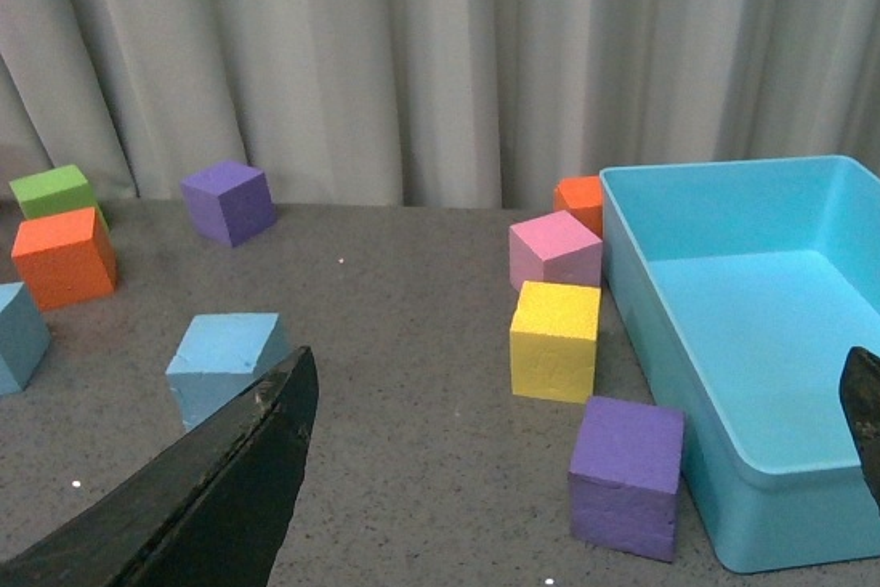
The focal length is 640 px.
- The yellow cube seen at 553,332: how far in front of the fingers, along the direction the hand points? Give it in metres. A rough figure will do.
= 0.26
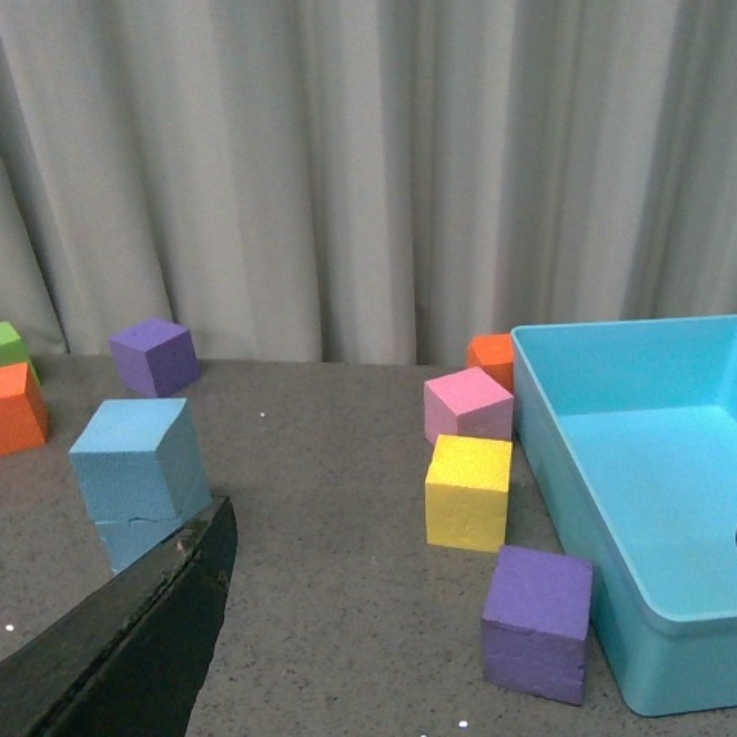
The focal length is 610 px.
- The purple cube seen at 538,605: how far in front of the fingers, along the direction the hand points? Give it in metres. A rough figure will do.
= 0.16
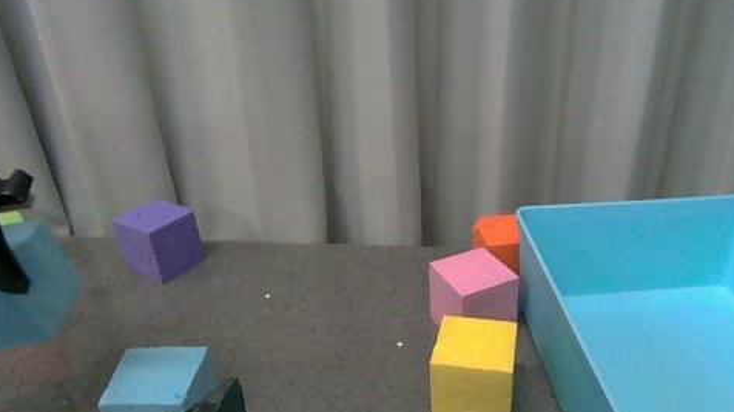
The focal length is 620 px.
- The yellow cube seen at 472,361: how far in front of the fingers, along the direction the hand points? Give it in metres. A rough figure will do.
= 0.27
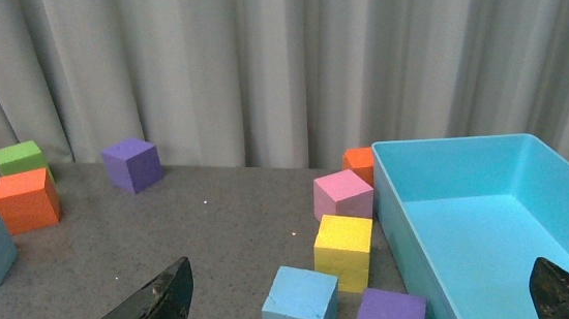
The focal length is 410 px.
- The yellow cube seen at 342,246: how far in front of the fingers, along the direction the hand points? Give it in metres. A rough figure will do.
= 0.27
